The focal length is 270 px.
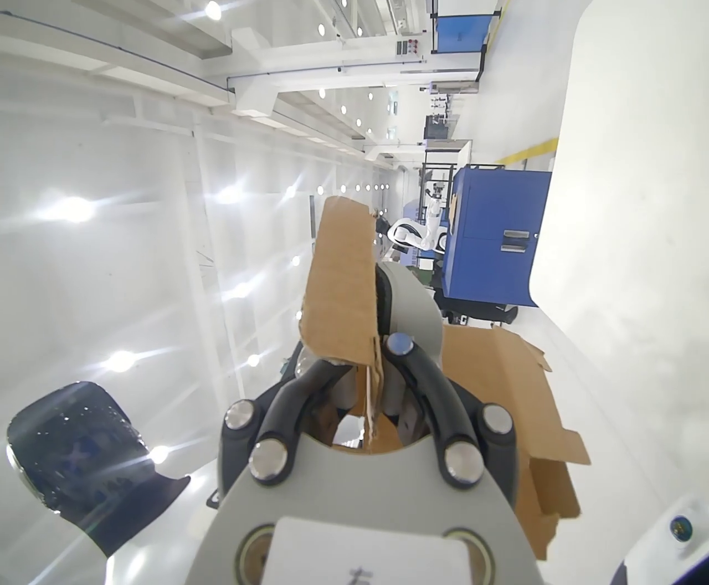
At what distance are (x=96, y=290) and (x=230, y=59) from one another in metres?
3.876

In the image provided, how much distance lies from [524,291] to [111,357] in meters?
4.077

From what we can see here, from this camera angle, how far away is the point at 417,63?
455.4cm

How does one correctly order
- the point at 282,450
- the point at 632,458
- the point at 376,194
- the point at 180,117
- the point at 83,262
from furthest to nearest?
the point at 376,194, the point at 180,117, the point at 83,262, the point at 632,458, the point at 282,450

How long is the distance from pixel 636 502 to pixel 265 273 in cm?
519.7

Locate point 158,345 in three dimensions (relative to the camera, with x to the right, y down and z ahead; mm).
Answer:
(-2709, 901, 3266)

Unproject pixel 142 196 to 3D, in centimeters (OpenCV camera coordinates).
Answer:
(-282.8, -100.9, 315.1)

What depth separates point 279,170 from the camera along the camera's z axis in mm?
5554

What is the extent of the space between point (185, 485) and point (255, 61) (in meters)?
5.353

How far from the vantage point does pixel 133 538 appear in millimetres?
301

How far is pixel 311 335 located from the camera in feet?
0.268

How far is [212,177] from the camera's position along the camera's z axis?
159.64 inches

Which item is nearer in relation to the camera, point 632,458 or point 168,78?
point 632,458

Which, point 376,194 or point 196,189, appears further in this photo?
point 376,194

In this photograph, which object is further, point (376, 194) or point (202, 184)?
point (376, 194)

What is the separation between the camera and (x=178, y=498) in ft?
1.097

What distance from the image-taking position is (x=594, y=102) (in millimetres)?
442

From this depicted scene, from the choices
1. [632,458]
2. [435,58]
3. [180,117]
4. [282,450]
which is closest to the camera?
[282,450]

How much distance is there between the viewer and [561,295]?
50.2cm

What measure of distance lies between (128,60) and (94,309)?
9.207ft

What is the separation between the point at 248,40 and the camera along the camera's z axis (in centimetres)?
387.4

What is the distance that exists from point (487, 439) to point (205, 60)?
227.60 inches

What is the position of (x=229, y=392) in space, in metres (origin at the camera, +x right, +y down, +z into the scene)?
(-2.226, 1.893, 4.193)
